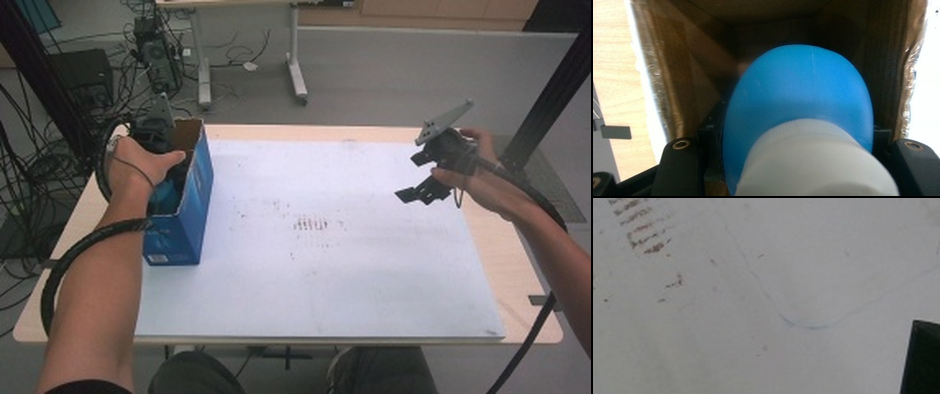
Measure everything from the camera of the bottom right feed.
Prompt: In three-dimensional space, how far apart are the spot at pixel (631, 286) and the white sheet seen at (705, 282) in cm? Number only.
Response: 6

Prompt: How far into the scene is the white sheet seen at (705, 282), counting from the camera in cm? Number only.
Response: 29

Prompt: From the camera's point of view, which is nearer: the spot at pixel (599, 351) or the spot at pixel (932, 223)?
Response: spot at pixel (599, 351)

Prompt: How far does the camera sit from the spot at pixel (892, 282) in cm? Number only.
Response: 33

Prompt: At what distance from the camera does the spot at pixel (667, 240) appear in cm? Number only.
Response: 30

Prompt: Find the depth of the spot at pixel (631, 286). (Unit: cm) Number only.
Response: 27

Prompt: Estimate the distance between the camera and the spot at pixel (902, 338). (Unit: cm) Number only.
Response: 32

